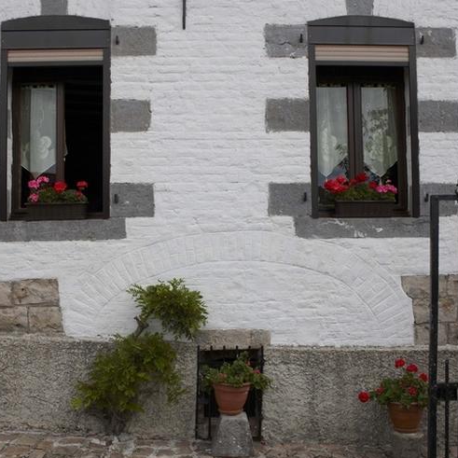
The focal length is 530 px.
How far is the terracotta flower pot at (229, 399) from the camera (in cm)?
406.6
